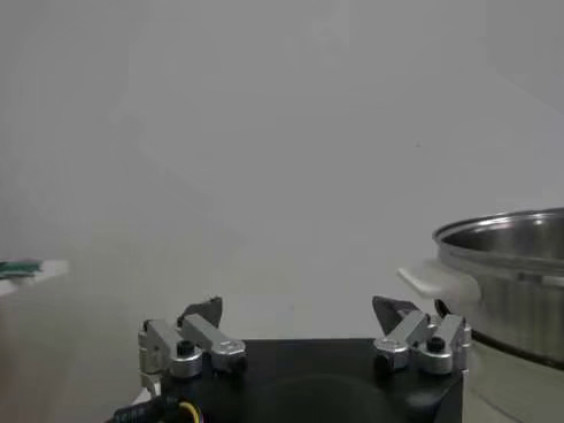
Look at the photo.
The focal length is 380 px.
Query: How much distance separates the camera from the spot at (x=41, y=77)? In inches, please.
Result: 25.5 inches
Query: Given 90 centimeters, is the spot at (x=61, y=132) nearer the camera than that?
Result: Yes
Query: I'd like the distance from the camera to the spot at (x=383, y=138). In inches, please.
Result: 24.6 inches
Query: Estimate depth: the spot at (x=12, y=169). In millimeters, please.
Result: 667 millimeters
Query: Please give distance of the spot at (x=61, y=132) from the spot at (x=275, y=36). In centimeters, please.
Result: 40.5 centimeters
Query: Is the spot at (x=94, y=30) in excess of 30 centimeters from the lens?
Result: Yes
